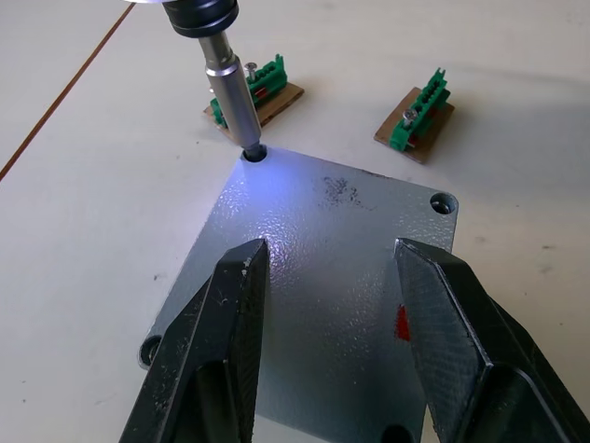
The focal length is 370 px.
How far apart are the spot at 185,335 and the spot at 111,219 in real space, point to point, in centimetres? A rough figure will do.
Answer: 13 cm
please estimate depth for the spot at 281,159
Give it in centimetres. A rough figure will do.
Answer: 12 cm
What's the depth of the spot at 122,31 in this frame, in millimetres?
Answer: 235 mm
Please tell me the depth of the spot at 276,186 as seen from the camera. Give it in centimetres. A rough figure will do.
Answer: 11 cm
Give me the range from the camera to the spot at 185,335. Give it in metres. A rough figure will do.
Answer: 0.06 m
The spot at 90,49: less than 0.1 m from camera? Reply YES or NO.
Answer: NO
